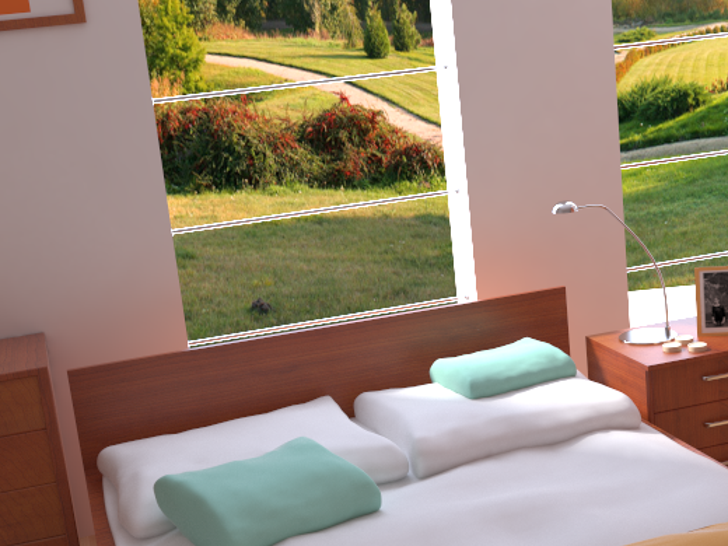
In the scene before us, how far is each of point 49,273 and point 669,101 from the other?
3.42 metres

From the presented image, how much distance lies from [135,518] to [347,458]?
20.6 inches

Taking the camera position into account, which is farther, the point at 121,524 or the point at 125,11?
the point at 125,11

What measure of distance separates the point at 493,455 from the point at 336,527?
0.51 m

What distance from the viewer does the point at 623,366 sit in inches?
132

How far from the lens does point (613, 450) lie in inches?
115

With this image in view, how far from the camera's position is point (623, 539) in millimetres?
2429

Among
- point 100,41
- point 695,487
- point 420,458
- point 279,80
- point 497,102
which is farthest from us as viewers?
point 279,80

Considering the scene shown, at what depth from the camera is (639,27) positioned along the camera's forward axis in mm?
5788

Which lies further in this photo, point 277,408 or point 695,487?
point 277,408

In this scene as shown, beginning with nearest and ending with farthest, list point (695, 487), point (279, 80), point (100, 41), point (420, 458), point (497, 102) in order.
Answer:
point (695, 487) → point (420, 458) → point (100, 41) → point (497, 102) → point (279, 80)

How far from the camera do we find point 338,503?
8.81 ft

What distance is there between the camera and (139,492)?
9.24 ft

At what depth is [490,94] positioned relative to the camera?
3.72 m

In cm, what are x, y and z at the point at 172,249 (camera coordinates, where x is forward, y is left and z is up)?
(355, 54, 6)

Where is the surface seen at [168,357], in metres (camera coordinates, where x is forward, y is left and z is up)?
(3.33, 0.52, -0.23)

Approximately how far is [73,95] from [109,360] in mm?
743

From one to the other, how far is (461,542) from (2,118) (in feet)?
5.70

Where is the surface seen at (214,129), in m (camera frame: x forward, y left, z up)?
(5.61, 0.67, 0.64)

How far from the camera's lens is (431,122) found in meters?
5.82

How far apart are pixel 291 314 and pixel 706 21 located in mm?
2355

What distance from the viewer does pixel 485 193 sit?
12.4 feet

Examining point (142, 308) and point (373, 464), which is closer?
point (373, 464)
